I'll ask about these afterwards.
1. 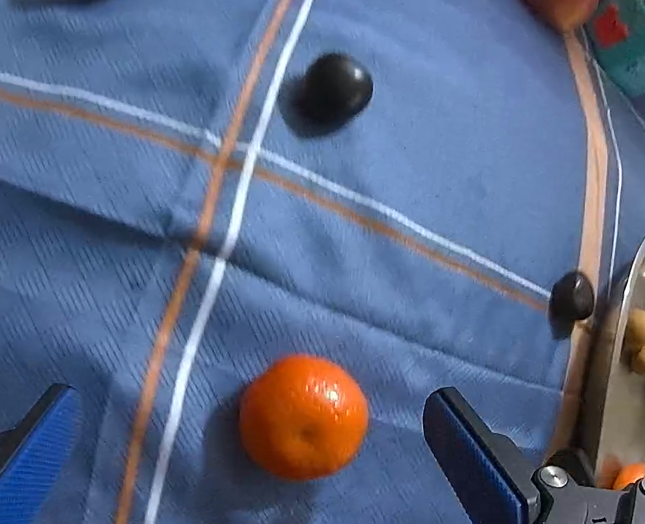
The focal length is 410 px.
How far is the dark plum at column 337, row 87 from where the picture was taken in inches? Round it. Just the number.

6

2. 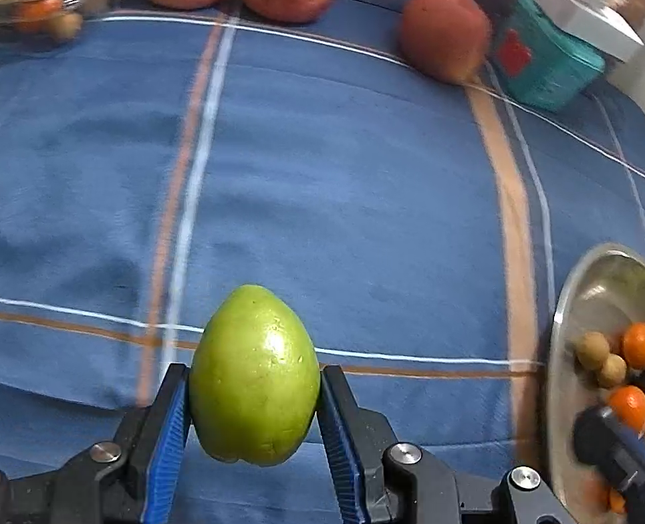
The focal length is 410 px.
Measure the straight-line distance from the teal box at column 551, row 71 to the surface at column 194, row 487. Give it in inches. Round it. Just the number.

15

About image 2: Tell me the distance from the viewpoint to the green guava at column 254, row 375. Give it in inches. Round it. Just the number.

4

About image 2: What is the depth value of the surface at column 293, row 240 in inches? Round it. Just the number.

8

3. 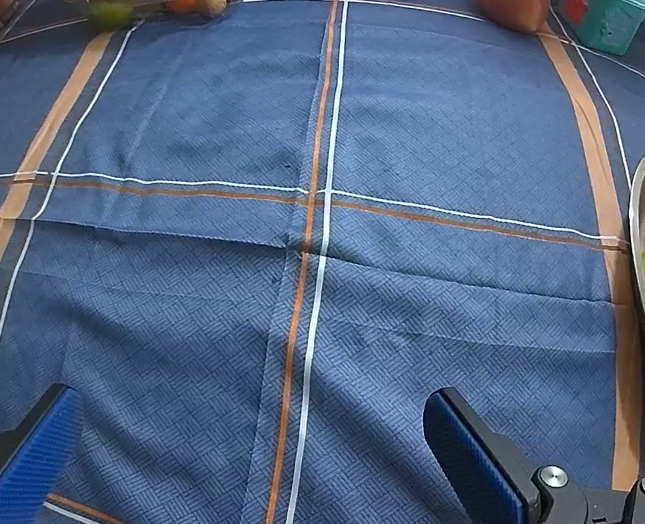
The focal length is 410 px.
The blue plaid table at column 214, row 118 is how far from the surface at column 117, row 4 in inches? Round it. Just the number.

7

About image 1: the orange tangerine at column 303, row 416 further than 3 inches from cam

yes

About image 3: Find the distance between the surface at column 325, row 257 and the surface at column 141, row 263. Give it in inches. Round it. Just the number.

4

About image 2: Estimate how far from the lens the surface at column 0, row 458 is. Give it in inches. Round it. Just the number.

5

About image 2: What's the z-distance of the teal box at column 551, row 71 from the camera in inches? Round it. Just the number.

11

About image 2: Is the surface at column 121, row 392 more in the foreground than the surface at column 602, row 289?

yes

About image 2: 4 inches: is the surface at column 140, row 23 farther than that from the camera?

yes

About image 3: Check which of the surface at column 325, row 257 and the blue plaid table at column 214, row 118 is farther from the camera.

blue plaid table at column 214, row 118

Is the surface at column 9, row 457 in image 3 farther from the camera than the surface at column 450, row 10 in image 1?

no

